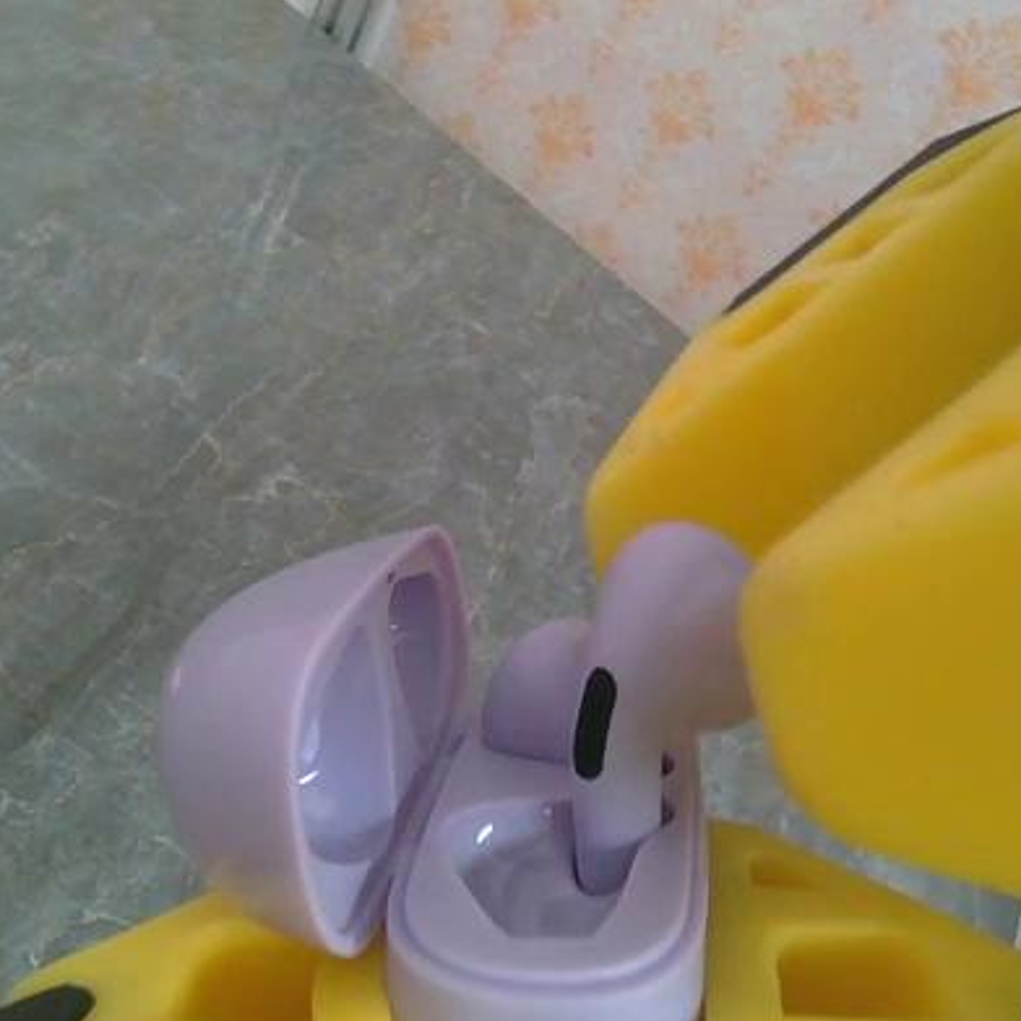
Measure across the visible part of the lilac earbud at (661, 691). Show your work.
Actual size ≈ 2.2 cm
Endpoints: (661, 524), (661, 824)
Size in the image = 824 − 524 = 300 px
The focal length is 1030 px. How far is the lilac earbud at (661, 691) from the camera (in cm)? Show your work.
Depth = focal length × actual size ÷ size in the image = 1030 × 2.2 ÷ 300 = 7.6 cm
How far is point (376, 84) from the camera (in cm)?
71.3
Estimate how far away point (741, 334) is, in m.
0.098
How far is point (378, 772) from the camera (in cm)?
7.4
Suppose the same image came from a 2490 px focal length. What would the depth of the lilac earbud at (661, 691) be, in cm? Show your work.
Depth = focal length × actual size ÷ size in the image = 2490 × 2.2 ÷ 300 = 18.3 cm
